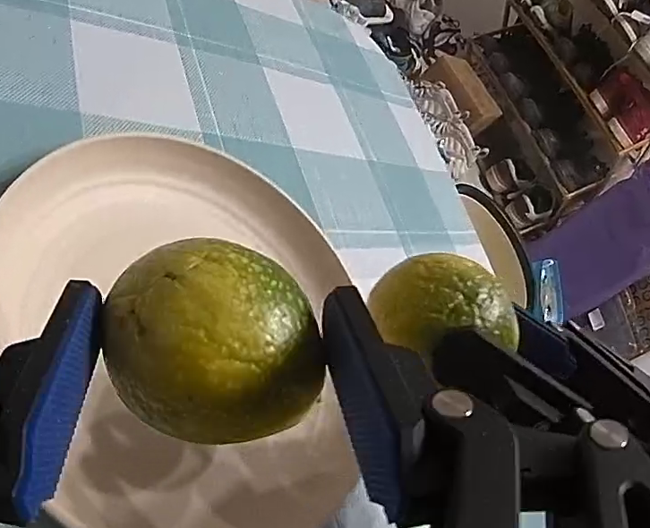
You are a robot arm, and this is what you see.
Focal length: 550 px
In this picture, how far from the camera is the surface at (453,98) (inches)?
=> 63
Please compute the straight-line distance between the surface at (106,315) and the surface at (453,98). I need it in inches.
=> 64
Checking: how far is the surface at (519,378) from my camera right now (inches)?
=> 6
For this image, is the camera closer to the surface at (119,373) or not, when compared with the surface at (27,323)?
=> yes
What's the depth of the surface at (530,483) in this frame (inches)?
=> 3
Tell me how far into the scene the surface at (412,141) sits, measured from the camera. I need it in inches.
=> 19
